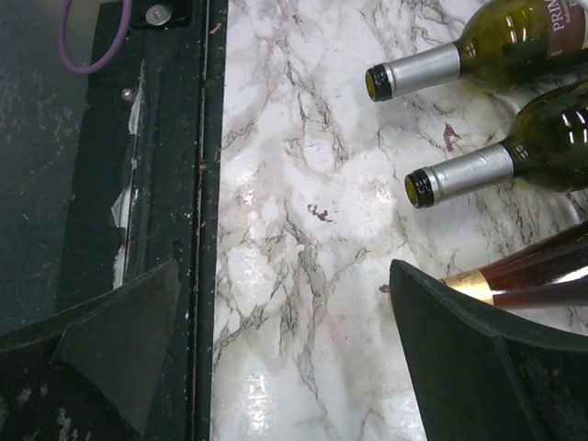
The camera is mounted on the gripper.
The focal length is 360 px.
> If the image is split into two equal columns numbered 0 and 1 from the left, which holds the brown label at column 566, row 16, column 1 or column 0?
column 1
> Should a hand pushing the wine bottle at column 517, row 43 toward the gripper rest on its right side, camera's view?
yes
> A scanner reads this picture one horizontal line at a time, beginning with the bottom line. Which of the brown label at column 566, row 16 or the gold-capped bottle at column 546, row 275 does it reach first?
the gold-capped bottle
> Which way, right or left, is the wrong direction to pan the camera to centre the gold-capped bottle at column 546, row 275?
left
